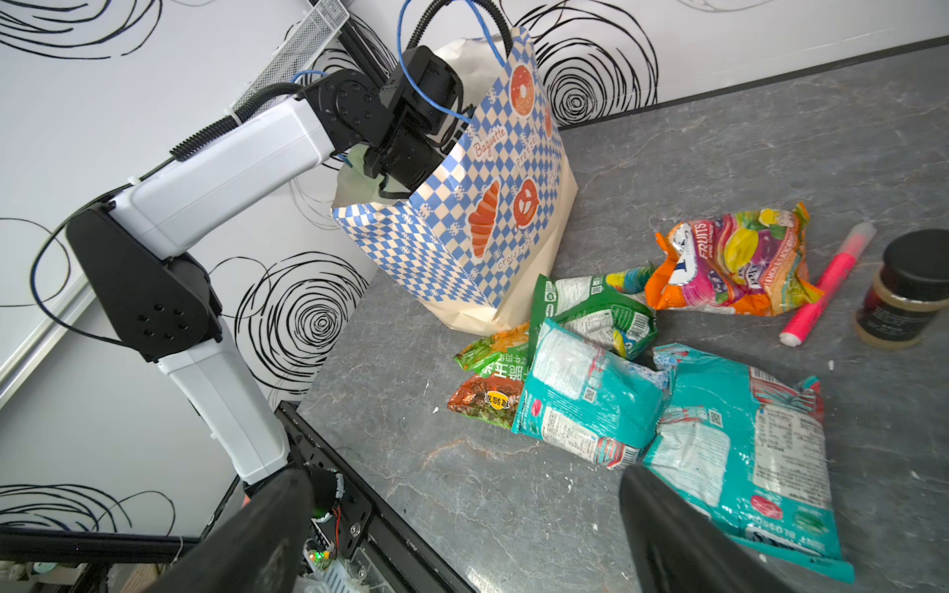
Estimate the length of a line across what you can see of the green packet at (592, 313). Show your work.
Real size ≈ 14.3 cm
Edge pixels: (531, 316), (654, 312)
Size in the image = √((654 − 531)² + (316 − 312)²) = 123 px
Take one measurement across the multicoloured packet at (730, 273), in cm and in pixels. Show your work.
Real size ≈ 10.5 cm
Edge pixels: (721, 216), (737, 313)
Size in the image = √((737 − 721)² + (313 − 216)²) = 98 px
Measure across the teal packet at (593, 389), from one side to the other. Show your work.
Real size ≈ 10.2 cm
Edge pixels: (569, 451), (609, 352)
Size in the image = √((609 − 569)² + (451 − 352)²) = 107 px
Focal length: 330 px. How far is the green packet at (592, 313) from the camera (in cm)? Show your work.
Depth = focal length × real size ÷ size in the image = 330 × 14.3 ÷ 123 = 38.4 cm
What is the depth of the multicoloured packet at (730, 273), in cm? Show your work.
Depth = focal length × real size ÷ size in the image = 330 × 10.5 ÷ 98 = 35.4 cm
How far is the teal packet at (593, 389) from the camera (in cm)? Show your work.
Depth = focal length × real size ÷ size in the image = 330 × 10.2 ÷ 107 = 31.5 cm
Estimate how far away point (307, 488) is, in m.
0.093
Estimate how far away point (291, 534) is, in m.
0.084
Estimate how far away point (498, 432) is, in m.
0.430
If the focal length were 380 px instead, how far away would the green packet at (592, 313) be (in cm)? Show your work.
Depth = focal length × real size ÷ size in the image = 380 × 14.3 ÷ 123 = 44.2 cm
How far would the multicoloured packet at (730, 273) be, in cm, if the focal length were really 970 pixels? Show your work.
Depth = focal length × real size ÷ size in the image = 970 × 10.5 ÷ 98 = 103.9 cm
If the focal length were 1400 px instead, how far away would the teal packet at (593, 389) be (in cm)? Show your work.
Depth = focal length × real size ÷ size in the image = 1400 × 10.2 ÷ 107 = 133.5 cm
